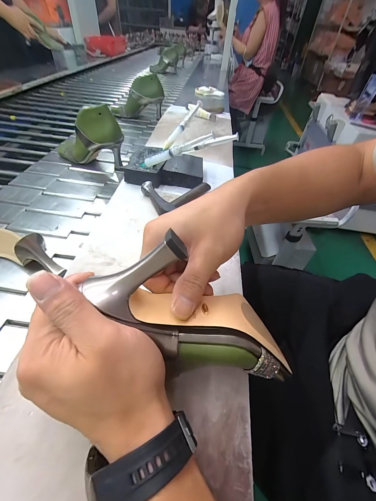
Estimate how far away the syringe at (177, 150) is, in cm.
43.1
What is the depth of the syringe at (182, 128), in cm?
54.5
